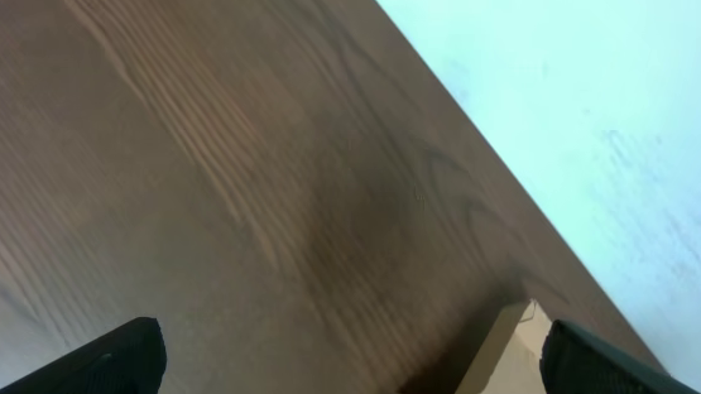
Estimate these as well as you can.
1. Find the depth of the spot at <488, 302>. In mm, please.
508
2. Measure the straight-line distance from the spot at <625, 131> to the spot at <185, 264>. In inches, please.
19.3
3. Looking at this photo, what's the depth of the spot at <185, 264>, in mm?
390
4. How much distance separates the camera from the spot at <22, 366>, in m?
0.323
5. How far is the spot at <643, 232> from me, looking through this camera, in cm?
50.6
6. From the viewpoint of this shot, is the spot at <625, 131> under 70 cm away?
yes
